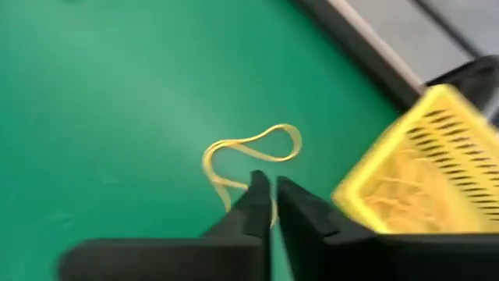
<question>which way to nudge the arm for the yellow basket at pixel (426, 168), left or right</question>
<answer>right</answer>
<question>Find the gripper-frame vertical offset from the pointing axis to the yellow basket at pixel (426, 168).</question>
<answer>4 cm down</answer>
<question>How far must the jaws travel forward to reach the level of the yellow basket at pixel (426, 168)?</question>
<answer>10 cm</answer>
